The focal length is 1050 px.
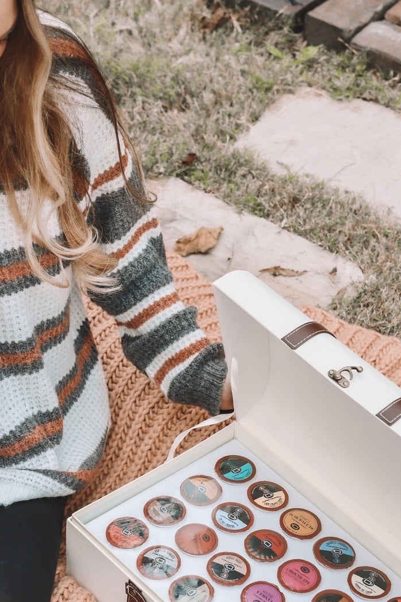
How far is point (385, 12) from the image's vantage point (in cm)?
314

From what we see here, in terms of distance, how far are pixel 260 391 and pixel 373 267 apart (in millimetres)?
844

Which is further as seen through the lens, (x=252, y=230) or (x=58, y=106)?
(x=252, y=230)

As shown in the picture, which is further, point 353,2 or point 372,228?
point 353,2

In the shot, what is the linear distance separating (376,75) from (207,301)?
3.85 feet

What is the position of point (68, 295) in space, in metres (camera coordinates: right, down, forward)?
(-0.20, -0.01, 1.62)

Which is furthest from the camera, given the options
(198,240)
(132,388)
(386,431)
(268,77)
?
(268,77)

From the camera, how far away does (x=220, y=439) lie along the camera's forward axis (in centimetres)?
170

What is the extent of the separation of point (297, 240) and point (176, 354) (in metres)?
0.85

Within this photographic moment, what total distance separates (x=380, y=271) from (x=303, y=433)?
2.80ft

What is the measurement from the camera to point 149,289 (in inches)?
65.6

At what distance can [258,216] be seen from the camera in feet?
8.35

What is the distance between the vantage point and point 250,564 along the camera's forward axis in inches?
61.0

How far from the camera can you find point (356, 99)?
9.57 ft

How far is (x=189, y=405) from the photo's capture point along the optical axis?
70.9 inches

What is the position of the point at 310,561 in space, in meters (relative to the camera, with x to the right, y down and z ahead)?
(0.16, 0.39, 1.56)

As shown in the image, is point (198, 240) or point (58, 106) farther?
point (198, 240)

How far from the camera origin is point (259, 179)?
2.61 metres

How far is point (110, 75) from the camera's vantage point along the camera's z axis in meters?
2.90

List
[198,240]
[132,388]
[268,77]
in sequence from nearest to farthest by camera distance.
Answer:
[132,388], [198,240], [268,77]

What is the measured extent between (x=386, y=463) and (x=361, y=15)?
194 centimetres

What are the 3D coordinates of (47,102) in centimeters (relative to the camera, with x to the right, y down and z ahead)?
(-21, -27, 144)

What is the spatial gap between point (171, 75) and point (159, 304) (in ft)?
4.46
